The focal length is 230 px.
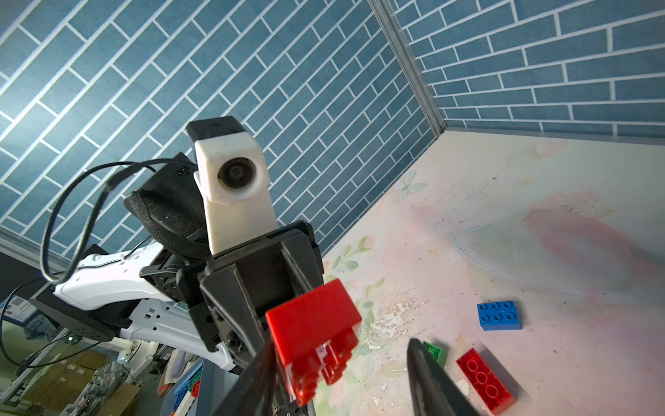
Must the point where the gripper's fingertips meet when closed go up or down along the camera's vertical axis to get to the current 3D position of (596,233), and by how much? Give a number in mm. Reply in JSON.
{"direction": "up", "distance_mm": 26}

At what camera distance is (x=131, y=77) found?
523mm

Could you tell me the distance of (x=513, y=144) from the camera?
552mm

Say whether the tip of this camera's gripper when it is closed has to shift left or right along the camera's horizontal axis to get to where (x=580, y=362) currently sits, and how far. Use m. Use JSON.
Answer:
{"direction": "right", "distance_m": 0.297}

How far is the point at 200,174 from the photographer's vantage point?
0.131 m

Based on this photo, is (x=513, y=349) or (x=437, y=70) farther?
(x=437, y=70)

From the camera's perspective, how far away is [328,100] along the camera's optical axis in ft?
2.237

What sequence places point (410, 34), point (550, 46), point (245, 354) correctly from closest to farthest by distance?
1. point (245, 354)
2. point (550, 46)
3. point (410, 34)

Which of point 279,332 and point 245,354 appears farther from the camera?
point 245,354

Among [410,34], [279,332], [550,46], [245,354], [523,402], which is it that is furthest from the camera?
[410,34]

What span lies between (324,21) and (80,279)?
27.85 inches

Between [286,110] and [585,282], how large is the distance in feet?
2.262

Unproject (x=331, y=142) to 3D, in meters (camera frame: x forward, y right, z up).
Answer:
(0.722, -0.012, 0.210)

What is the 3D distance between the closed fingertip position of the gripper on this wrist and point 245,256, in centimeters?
8.6

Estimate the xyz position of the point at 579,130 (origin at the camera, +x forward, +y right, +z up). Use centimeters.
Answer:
(49.2, 51.3, 16.8)

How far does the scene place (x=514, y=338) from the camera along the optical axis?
13.23 inches

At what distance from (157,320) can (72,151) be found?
17.20 inches

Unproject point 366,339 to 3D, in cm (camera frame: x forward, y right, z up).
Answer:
(47.9, 6.2, -23.7)

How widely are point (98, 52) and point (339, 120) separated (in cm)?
55.8

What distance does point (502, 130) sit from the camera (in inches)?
23.70

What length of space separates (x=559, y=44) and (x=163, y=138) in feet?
2.811

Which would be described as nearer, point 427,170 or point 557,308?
point 557,308

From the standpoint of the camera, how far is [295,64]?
626 mm

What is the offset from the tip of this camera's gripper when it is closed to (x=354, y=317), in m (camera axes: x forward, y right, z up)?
(-0.010, 0.006, 0.016)

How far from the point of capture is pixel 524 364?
0.314 metres

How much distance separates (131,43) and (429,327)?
81.3 cm

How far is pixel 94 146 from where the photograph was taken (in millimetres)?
542
